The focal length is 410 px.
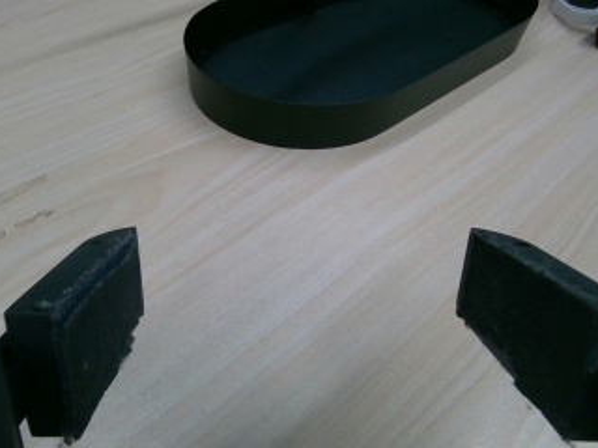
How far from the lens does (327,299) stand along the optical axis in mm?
177

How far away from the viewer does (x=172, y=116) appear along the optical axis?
0.818 ft

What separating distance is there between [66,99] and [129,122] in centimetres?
5.2

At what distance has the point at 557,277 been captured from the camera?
7.5 cm

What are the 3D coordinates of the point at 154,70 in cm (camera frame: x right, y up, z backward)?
(-10.4, 11.1, -28.2)

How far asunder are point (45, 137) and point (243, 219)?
0.14 metres

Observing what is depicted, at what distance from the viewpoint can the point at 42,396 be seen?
62mm

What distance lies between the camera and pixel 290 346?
0.533 feet

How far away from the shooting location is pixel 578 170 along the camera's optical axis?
24.4 cm

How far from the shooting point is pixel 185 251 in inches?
7.36

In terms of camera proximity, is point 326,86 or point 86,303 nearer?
point 86,303

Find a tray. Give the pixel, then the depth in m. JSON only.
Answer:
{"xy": [290, 131], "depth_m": 0.230}

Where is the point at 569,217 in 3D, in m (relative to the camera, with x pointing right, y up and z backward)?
(0.138, 0.003, -0.219)

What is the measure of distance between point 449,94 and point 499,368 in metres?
0.19

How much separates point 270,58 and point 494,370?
9.48 inches

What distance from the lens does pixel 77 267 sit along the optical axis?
72mm

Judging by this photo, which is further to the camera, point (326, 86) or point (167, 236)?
point (326, 86)

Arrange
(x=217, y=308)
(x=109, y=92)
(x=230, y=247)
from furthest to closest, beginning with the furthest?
(x=109, y=92), (x=230, y=247), (x=217, y=308)
